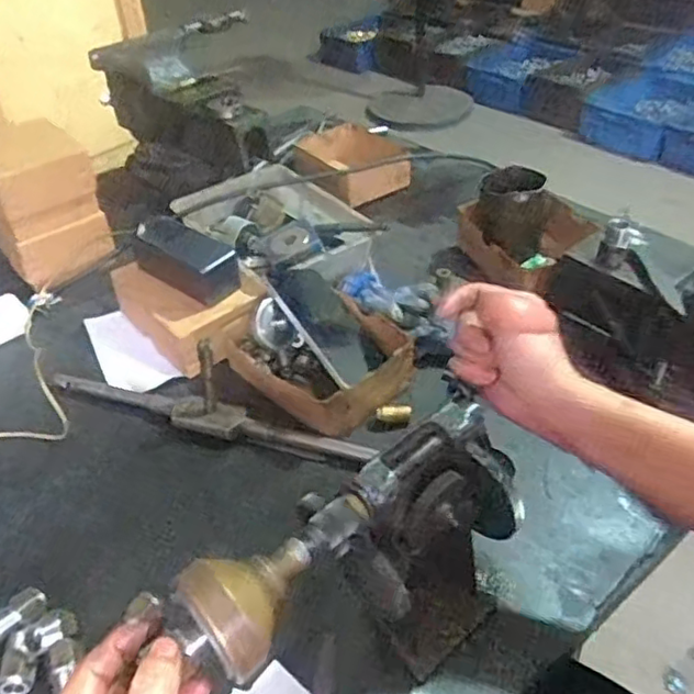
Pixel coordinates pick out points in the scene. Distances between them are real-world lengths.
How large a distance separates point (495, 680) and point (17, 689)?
1.101 ft

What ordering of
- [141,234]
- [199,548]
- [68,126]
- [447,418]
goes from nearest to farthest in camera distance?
[447,418] < [199,548] < [141,234] < [68,126]

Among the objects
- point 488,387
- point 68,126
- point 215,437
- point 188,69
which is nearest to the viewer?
point 488,387

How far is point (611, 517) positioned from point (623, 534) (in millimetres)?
16

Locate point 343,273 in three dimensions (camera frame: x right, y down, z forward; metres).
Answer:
(-0.005, -0.086, 0.797)

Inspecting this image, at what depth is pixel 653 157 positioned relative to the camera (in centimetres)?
251.4

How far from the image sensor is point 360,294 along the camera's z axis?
0.770 meters

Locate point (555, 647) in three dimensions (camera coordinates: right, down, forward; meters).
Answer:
(0.148, 0.214, 0.518)

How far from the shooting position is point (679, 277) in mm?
654

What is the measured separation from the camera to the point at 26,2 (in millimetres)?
1904

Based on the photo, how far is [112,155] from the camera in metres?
2.368

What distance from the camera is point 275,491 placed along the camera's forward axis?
0.630m

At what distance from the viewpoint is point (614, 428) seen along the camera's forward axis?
0.464 meters

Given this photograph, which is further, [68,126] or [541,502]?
[68,126]

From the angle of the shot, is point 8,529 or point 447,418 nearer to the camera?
point 447,418

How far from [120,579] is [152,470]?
0.111 meters

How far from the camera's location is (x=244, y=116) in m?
0.983

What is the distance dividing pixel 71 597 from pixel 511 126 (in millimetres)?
2462

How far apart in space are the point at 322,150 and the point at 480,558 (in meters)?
0.772

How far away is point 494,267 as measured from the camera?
847mm

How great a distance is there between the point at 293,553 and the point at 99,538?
305 millimetres

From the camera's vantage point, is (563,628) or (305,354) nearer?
(563,628)

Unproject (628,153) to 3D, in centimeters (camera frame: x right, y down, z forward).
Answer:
(104.5, -72.4, 257.6)
